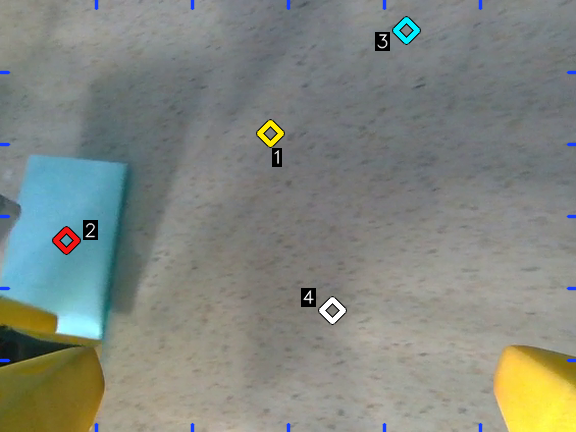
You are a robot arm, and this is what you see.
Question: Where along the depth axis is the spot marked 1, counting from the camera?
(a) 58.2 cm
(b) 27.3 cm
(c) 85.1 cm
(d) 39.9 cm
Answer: b

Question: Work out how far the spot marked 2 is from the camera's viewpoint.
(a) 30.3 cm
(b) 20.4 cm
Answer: a

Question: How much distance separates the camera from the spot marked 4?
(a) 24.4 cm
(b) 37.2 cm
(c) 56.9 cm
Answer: a

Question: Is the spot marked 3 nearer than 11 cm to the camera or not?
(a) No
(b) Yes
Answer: a

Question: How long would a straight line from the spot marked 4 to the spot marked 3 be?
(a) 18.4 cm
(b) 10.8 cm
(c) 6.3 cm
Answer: a

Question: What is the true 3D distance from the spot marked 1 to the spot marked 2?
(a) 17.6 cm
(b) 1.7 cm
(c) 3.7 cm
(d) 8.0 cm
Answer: a

